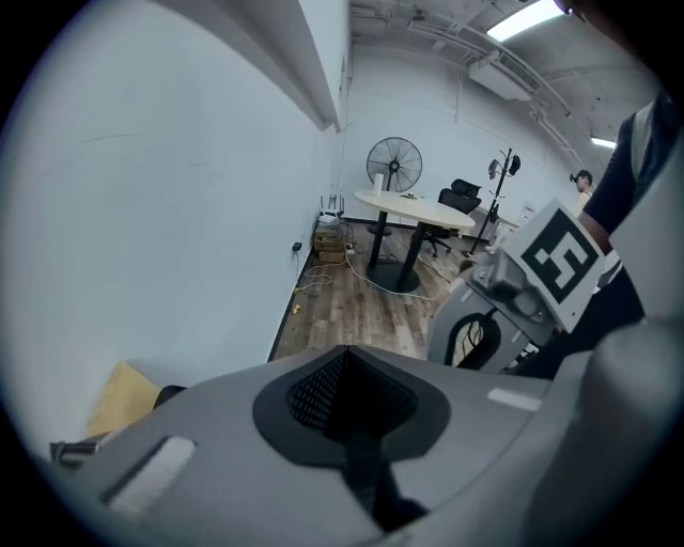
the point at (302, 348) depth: 88 cm
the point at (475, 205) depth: 136 cm
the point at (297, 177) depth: 88 cm
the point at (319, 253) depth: 155 cm
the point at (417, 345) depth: 96 cm
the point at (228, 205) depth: 37 cm
